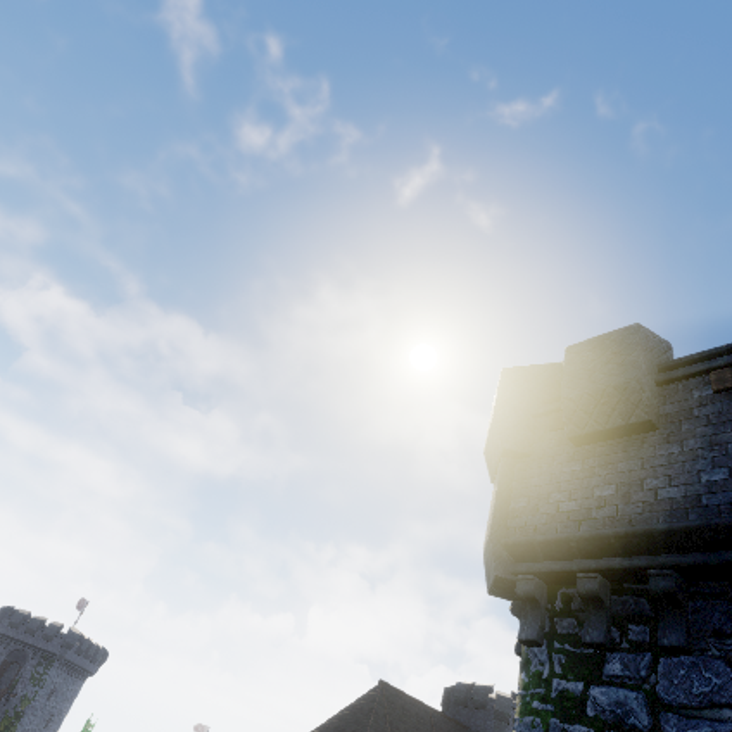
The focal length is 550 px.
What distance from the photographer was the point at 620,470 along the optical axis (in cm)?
818

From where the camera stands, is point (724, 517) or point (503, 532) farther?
point (503, 532)

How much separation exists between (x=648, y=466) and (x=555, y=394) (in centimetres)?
246

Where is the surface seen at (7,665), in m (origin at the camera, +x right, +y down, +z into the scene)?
(-44.07, 36.65, 73.24)

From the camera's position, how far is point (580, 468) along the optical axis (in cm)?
872

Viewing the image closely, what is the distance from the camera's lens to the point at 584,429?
28.6 ft

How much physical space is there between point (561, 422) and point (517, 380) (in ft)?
4.47

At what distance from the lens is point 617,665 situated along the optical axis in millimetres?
7206

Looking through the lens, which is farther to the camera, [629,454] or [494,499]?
[494,499]

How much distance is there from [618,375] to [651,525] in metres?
2.30

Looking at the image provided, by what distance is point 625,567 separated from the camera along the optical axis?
7.40 meters

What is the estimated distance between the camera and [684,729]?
20.8 feet

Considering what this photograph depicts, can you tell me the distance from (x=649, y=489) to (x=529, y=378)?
11.0ft

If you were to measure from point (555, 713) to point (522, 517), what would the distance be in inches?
101

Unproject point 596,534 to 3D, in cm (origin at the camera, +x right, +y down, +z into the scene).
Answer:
(322, 231, 782)

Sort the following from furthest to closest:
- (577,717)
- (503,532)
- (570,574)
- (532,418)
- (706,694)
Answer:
1. (532,418)
2. (503,532)
3. (570,574)
4. (577,717)
5. (706,694)

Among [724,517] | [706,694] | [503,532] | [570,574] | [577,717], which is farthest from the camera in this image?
[503,532]

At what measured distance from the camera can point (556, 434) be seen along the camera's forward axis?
9499mm

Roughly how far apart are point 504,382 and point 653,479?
338cm

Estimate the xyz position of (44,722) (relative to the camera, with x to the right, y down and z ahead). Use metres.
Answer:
(-39.50, 43.60, 73.62)

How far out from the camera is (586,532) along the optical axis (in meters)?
7.95

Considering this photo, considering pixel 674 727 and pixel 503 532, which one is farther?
pixel 503 532

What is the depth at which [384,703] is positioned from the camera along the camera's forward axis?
46535 mm
